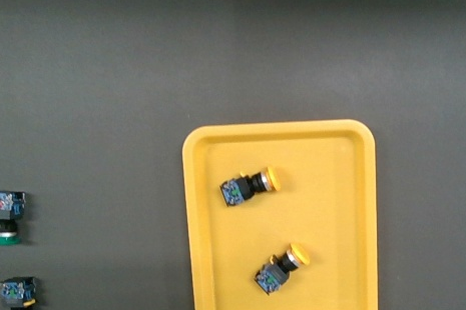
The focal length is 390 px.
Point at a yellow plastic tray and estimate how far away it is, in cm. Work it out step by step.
Position in the image: (323, 160)
Endpoints: (189, 241), (376, 233)
Size in pixels = sqrt((376 - 189)**2 + (241 - 233)**2) = 187 px
Real size ~ 26.4 cm
Distance = focal length * real size / size in pixels = 390 * 26.4 / 187 = 55.1 cm
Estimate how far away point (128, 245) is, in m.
0.582
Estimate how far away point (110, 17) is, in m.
0.543
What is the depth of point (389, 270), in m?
0.576
